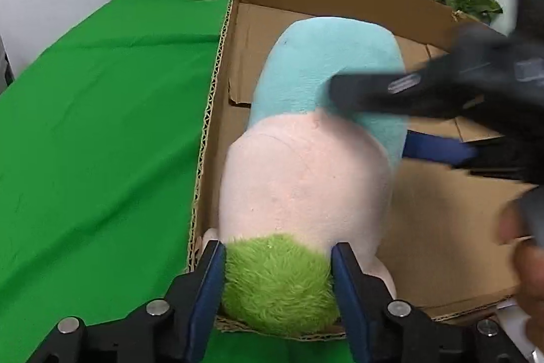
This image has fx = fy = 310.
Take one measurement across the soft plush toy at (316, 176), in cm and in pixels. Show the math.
True span ≈ 7.6 cm
Edges: (224, 170), (392, 182)
Span in pixels = sqrt((392 - 224)^2 + (182 - 170)^2) = 168 px
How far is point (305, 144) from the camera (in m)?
0.126
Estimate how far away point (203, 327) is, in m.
0.079
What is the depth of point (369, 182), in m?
0.127
